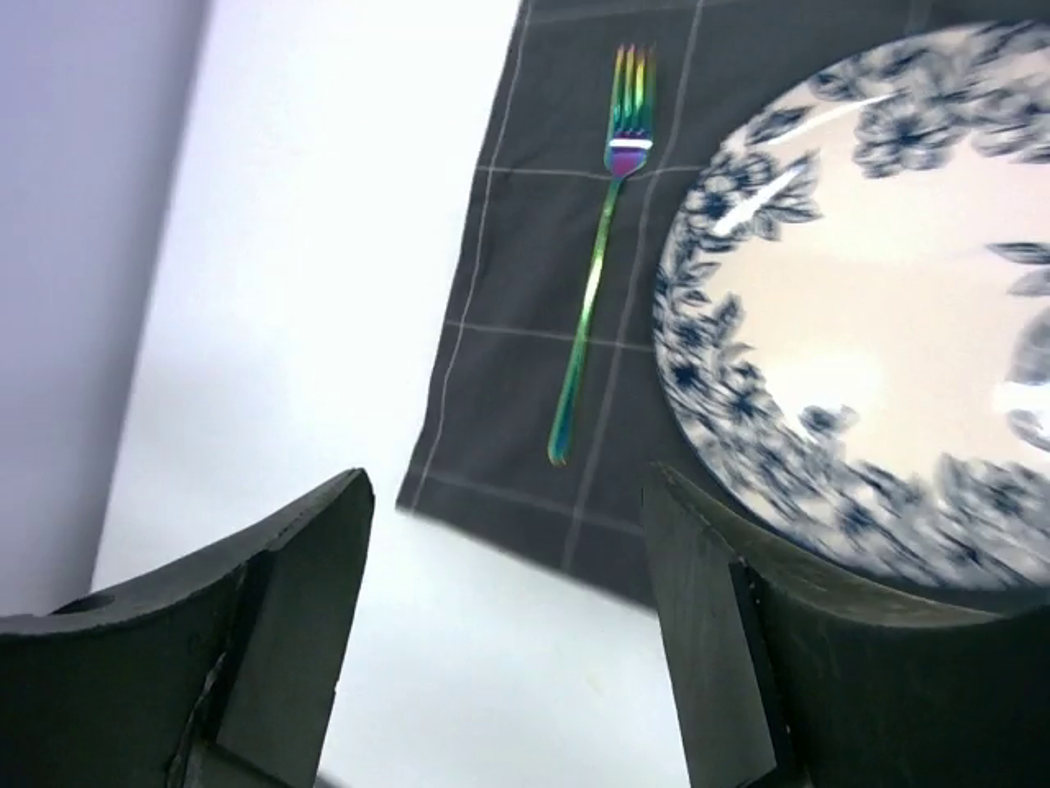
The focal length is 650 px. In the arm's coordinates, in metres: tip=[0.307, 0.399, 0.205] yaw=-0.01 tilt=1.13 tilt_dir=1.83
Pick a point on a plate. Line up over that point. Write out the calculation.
Plate: pixel (850, 312)
Spot straight below the gripper: (699, 498)
Error right in the picture ≈ 0.069 m
Error up in the picture ≈ 0.075 m
Picture right, in the arm's axes = (cos(yaw), sin(yaw)) = (cos(-0.01), sin(-0.01)) = (1.000, -0.010)
Picture up, in the arm's axes = (-sin(yaw), cos(yaw)) = (0.010, 1.000)
Move = error right × picture right + error up × picture up = 0.069 × (1.000, -0.010) + 0.075 × (0.010, 1.000) = (0.070, 0.074) m
Goal = tip + move = (0.307, 0.399) + (0.070, 0.074) = (0.377, 0.473) m
Length of the move = √(0.070² + 0.074²) = 0.102 m
Already lined up (within 0.02 m)? 0.102 ≥ 0.02, so no
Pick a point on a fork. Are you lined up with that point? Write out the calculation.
Fork: pixel (629, 138)
Spot straight below the gripper: (699, 498)
Error right in the picture ≈ -0.021 m
Error up in the picture ≈ 0.178 m
Picture right, in the arm's axes = (cos(yaw), sin(yaw)) = (cos(-0.01), sin(-0.01)) = (1.000, -0.010)
Picture up, in the arm's axes = (-sin(yaw), cos(yaw)) = (0.010, 1.000)
Move = error right × picture right + error up × picture up = -0.021 × (1.000, -0.010) + 0.178 × (0.010, 1.000) = (-0.019, 0.178) m
Goal = tip + move = (0.307, 0.399) + (-0.019, 0.178) = (0.288, 0.577) m
Length of the move = √((-0.019)² + 0.178²) = 0.179 m
Lined up (within 0.02 m)? 0.179 ≥ 0.02, so no
